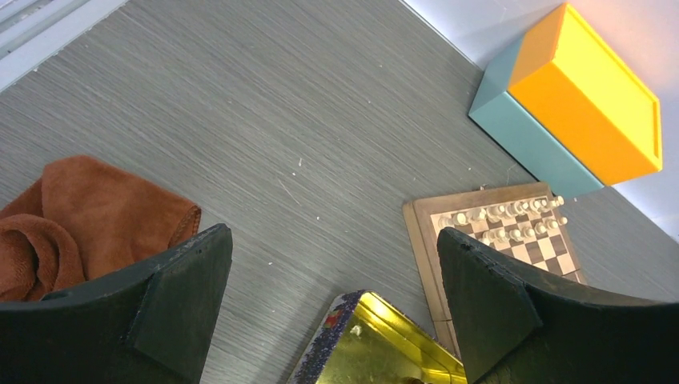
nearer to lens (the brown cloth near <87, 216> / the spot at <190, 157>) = the brown cloth near <87, 216>
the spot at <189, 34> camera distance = 0.377 m
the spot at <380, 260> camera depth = 0.399 m
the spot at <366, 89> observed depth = 0.471 m
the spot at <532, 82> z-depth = 0.462 m
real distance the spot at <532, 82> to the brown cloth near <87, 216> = 0.520 m
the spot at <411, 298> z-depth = 0.401 m
